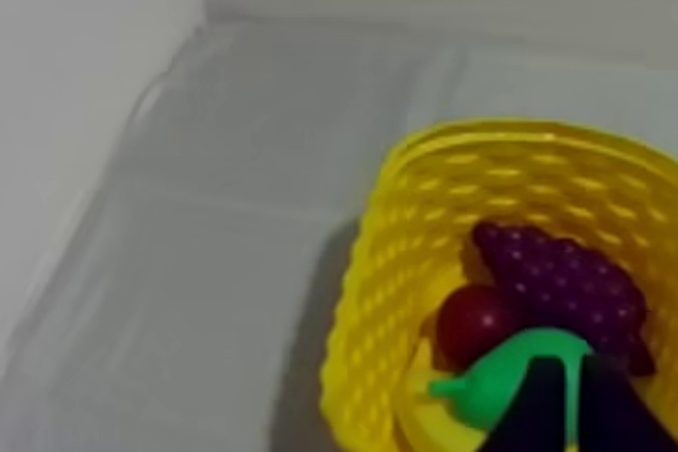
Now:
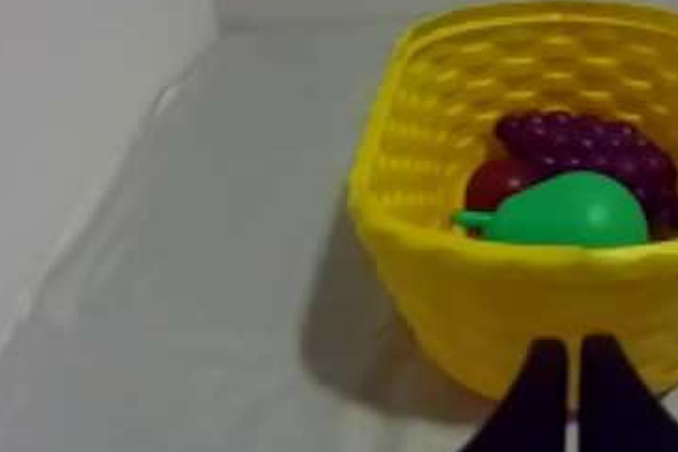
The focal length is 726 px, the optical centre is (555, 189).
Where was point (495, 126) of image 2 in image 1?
[473, 230]
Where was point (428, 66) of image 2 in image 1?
[413, 178]
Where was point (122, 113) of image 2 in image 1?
[97, 128]
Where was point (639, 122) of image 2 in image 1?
[618, 246]
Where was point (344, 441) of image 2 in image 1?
out of view
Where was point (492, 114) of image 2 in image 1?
[471, 217]
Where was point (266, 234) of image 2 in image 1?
[237, 305]
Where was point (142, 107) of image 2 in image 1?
[118, 115]
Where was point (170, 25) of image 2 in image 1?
[151, 21]
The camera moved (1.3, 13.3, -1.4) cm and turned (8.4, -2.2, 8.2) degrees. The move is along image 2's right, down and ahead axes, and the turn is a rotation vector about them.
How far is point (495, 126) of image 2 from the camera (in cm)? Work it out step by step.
In image 1: (473, 230)
Lens distortion: small
Without the rotation = (473, 230) rotated by (-8.4, 2.2, -8.2) degrees = (514, 347)
Disparity in y = 347 - 126 = 221 px
Pixels from centre = 347 - 189 = 158 px
Depth = (focal length * move down - pixels from centre * move ahead) / disparity = (726 * 13.3 - 158 * (-1.4)) / 221 = (9655.8 - (-221.2)) / 221 = 9877 / 221 = 44.7 cm
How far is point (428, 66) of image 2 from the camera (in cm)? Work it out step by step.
In image 1: (413, 178)
Lens distortion: small
Without the rotation = (413, 178) rotated by (-8.4, 2.2, -8.2) degrees = (448, 303)
Disparity in y = 303 - 66 = 237 px
Pixels from centre = 303 - 189 = 114 px
Depth = (focal length * move down - pixels from centre * move ahead) / disparity = (726 * 13.3 - 114 * (-1.4)) / 237 = (9655.8 - (-159.6)) / 237 = 9815.4 / 237 = 41.4 cm
